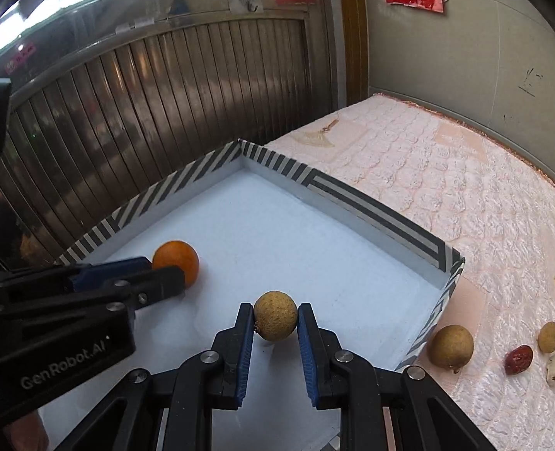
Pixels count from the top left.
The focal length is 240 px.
10 cm: is the surface at (304,129) farther than that from the camera? (yes/no)
=> yes
Need depth of the surface at (371,98) from the camera.
=> Depth: 44.8 cm.
Distance, the surface at (240,163) to the surface at (410,257)?
=> Somewhere around 18.7 cm.
Let me know the depth of the surface at (253,114).
=> I'd say 43.7 cm.
I'd like the distance from the camera to the surface at (410,257).
=> Estimated at 14.4 cm.
Estimate the camera's range to the surface at (369,368).
=> 6.5 cm.
Depth to the surface at (240,163), please.
=> Maybe 24.6 cm.
